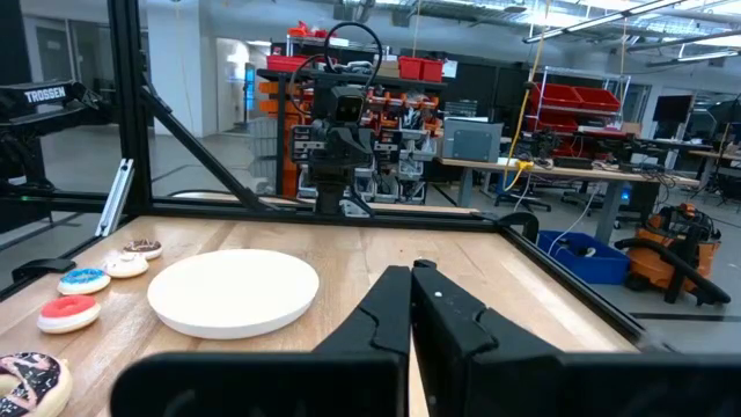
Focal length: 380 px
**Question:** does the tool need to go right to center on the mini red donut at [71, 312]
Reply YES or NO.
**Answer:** NO

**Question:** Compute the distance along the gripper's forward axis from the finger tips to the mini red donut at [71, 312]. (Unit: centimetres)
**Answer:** Around 21.4 centimetres to go.

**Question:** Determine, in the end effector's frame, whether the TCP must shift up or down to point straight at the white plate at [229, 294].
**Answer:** It's down in the gripper's frame.

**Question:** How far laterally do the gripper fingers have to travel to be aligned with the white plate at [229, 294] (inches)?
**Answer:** Looks like 7.1 inches left.

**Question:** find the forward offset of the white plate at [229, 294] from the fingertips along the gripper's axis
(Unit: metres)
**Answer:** Roughly 0.283 metres ahead of the tips.

